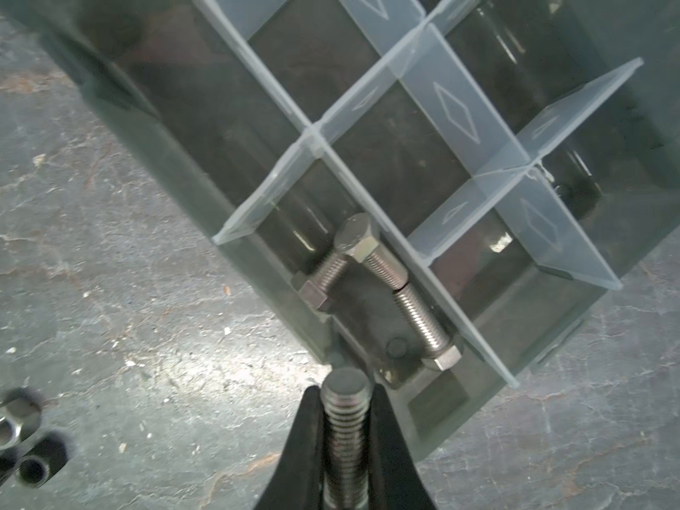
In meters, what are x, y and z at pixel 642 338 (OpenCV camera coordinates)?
(0.213, 0.055, 0.197)

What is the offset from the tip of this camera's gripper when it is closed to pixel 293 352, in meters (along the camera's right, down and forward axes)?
(-0.032, 0.012, 0.094)

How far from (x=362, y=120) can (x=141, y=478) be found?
0.26 metres

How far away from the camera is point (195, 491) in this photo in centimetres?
20.0

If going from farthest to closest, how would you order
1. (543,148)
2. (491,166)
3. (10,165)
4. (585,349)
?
(585,349) → (10,165) → (491,166) → (543,148)

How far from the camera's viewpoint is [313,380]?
0.19 meters

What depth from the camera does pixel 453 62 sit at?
116 millimetres

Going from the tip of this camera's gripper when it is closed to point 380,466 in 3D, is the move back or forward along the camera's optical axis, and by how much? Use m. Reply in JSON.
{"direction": "back", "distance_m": 0.042}

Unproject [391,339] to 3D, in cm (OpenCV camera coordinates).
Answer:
(3.4, 5.2, 18.8)

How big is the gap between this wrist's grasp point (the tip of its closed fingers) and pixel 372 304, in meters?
0.09

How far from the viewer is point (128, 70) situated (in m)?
0.16

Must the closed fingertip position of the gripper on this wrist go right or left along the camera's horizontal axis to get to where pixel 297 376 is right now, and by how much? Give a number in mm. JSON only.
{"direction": "left", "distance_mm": 29}

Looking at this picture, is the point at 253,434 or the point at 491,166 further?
the point at 253,434

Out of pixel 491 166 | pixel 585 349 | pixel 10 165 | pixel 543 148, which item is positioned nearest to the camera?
pixel 543 148

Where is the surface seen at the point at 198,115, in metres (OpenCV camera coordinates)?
(-0.083, -0.076, 0.166)

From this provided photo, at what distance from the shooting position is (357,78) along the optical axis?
0.17 metres

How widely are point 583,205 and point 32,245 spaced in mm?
346

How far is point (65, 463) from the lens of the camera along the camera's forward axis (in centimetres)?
19.3

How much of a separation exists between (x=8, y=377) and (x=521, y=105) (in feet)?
1.18

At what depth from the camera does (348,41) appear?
0.16 meters

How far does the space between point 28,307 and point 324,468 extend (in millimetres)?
223

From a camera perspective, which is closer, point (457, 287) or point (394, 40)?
point (394, 40)

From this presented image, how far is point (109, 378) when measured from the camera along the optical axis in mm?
189

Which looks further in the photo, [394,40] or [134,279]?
[134,279]

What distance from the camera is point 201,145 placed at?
169 mm

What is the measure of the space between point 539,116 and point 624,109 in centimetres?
3.7
